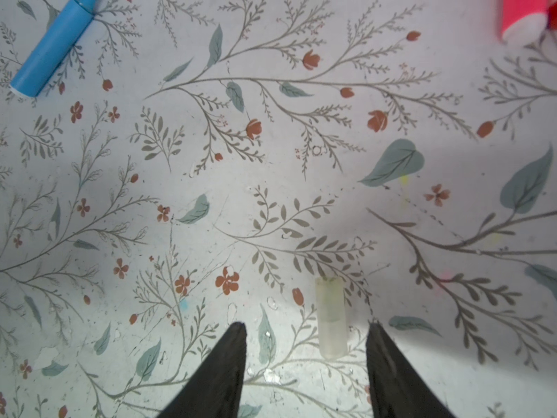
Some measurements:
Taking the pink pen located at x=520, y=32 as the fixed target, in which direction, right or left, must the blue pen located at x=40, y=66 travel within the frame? right
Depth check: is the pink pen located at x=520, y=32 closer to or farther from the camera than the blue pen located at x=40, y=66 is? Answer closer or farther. closer
